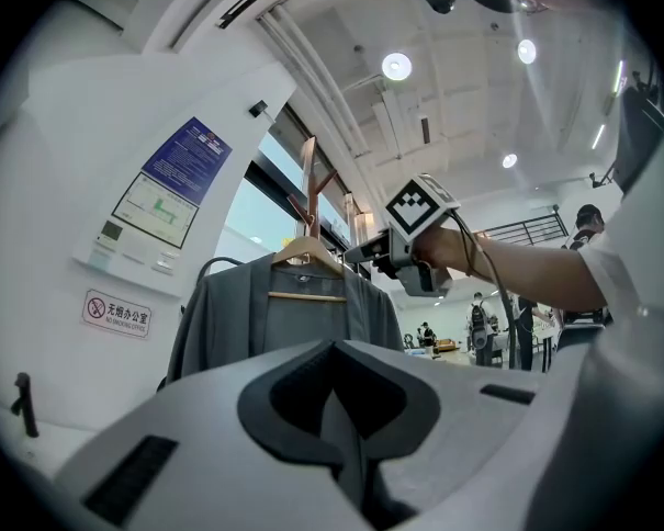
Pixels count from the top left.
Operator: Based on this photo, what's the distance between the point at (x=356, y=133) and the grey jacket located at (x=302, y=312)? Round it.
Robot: Straight-line distance, the point at (x=356, y=133) to the grey jacket located at (x=302, y=312): 3.8 m.
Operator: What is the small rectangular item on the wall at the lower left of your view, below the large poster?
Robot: It is a no-smoking office sign with red Chinese and English text.
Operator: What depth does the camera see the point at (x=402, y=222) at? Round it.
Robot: The point at (x=402, y=222) lies at roughly 0.2 m from the camera.
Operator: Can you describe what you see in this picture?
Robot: A grey garment hangs on a wooden hanger in a white-walled office while a person's arm reaches in with a handheld device bearing a black-and-white square marker, with other people in the background.
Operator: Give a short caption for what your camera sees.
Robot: Grey garment on a hanger in a bright office
